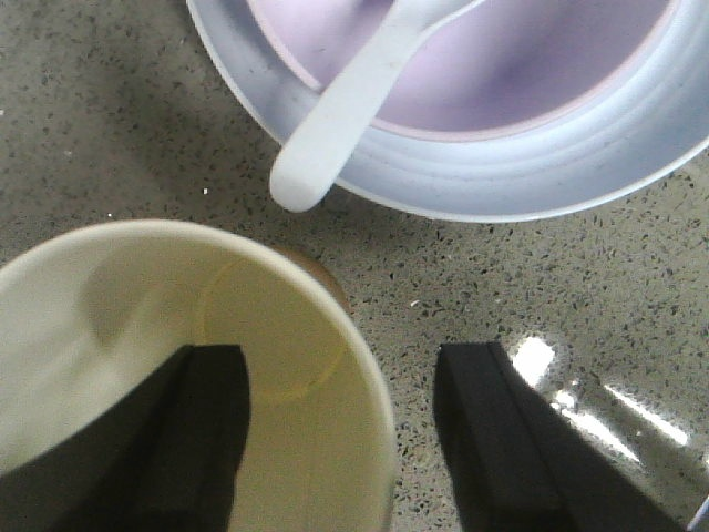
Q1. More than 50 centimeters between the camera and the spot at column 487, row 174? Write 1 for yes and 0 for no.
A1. 0

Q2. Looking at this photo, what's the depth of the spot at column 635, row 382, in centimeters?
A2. The spot at column 635, row 382 sits about 22.9 centimeters away.

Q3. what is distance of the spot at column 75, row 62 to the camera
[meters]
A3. About 0.239 meters from the camera.

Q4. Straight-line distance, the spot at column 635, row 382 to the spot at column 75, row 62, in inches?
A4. Looks like 10.7 inches.

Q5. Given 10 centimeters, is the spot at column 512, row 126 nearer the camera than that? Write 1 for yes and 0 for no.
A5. 0

